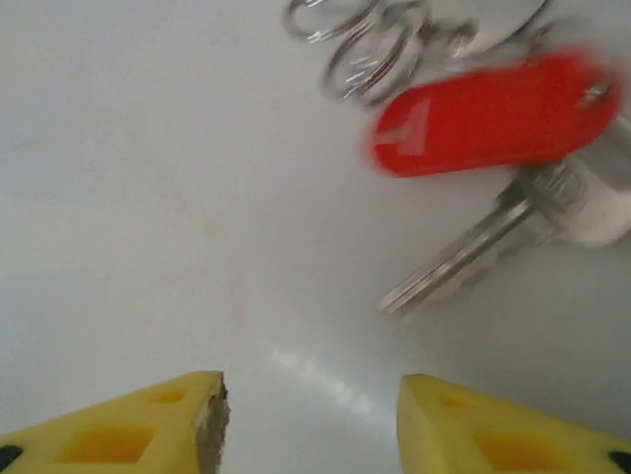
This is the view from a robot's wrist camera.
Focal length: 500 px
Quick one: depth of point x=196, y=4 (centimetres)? The camera is 14.3cm from point x=196, y=4.
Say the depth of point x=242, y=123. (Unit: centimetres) Its depth is about 13.7cm.
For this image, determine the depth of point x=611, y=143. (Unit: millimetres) Roughly 91mm from the viewpoint.
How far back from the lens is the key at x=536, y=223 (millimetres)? It's about 98mm away.
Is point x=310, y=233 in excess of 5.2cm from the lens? yes
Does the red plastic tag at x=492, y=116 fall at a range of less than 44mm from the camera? no
